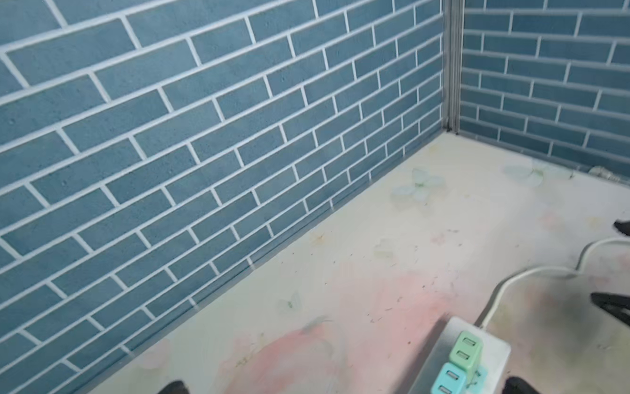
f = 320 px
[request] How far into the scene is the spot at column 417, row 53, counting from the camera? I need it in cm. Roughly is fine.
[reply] 74
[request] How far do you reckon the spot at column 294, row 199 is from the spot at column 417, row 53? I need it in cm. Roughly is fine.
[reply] 43
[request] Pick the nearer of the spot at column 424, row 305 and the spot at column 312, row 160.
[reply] spot at column 424, row 305
